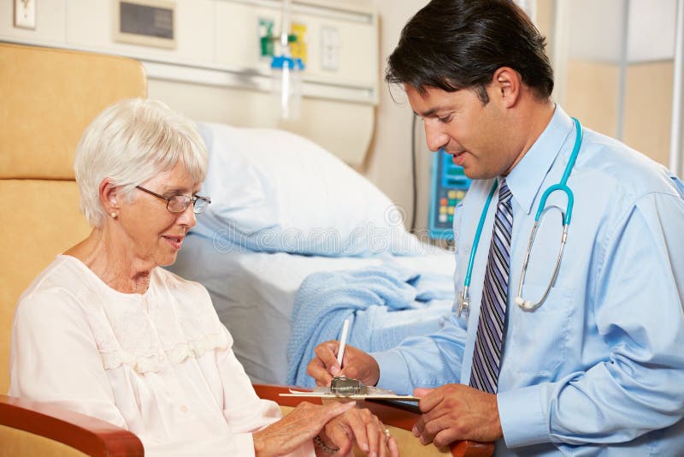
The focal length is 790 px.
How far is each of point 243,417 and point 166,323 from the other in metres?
0.23

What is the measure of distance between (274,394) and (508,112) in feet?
2.26

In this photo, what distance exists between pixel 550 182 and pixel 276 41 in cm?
193

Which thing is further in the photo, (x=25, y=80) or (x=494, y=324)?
(x=25, y=80)

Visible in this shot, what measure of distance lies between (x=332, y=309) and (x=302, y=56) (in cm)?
141

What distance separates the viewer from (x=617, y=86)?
325cm

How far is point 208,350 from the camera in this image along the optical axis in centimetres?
145

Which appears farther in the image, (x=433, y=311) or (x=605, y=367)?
(x=433, y=311)

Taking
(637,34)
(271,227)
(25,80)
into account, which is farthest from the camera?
(637,34)

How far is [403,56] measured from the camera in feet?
4.65

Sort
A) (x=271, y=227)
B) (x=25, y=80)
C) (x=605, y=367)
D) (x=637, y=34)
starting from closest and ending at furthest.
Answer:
(x=605, y=367), (x=25, y=80), (x=271, y=227), (x=637, y=34)

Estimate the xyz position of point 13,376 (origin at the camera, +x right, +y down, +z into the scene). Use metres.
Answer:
(-0.54, 0.24, 1.29)

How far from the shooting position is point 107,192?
1.35 metres

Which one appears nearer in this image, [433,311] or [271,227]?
[433,311]

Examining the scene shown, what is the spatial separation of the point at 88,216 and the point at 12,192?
23.3 inches

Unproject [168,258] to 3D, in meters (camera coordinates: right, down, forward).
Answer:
(-0.31, 0.05, 1.41)

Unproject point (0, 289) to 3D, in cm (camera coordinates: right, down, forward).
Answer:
(-78, 14, 179)

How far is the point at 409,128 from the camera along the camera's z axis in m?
3.53

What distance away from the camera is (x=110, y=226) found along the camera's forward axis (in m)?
1.38

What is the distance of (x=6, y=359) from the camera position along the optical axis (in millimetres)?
1729

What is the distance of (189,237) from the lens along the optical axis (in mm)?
2658

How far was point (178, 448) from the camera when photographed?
1.20 metres

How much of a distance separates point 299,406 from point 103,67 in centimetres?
110
